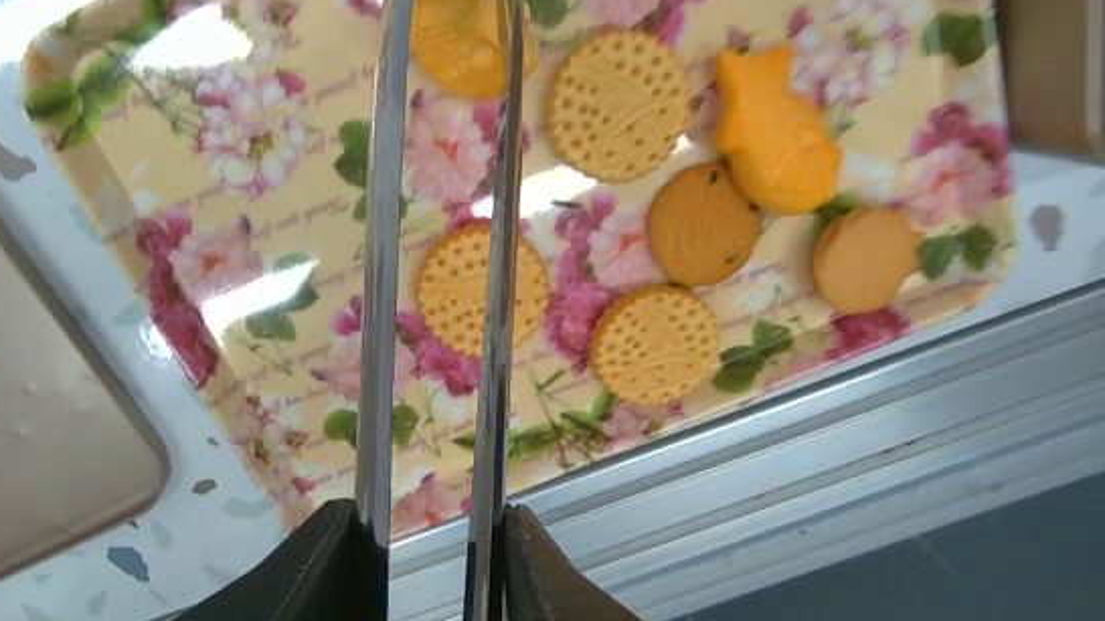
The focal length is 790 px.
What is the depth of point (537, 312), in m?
0.283
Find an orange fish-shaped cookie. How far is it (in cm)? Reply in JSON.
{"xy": [774, 138], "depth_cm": 25.6}
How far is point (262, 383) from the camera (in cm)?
30.0
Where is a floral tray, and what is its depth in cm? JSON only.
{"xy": [199, 98], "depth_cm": 25.8}
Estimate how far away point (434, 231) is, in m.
0.280
